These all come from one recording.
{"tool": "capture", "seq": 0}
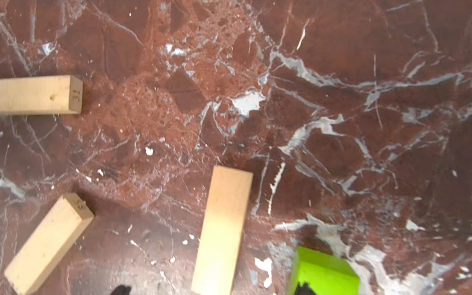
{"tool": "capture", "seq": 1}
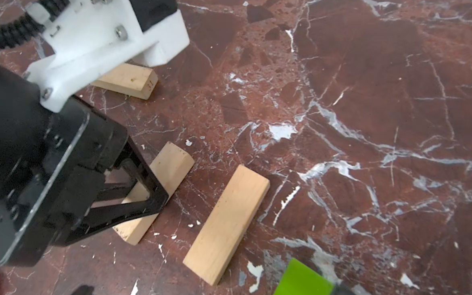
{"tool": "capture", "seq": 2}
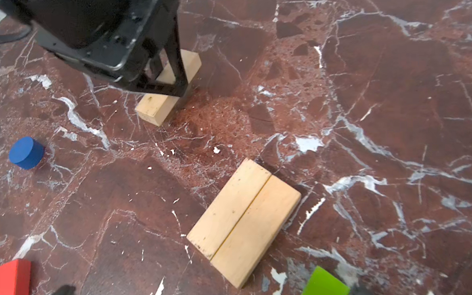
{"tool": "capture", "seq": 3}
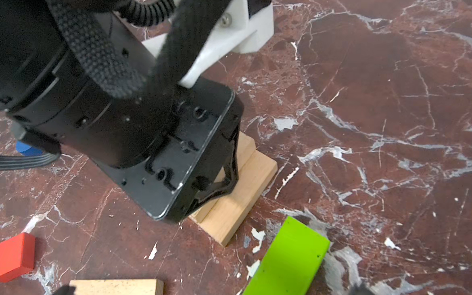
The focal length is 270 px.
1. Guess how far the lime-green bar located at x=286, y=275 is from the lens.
17.2 centimeters
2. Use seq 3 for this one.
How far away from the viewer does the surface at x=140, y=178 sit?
12.9 centimeters
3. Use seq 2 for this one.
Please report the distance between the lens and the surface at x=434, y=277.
18.1 centimeters
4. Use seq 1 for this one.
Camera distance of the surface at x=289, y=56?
25.5 centimeters
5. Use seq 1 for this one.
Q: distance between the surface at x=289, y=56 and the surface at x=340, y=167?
10.7 centimeters
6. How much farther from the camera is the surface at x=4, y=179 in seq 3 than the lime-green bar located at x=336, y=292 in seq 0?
14.4 centimeters
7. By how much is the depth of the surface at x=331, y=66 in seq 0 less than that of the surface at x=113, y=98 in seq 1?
8.4 centimeters
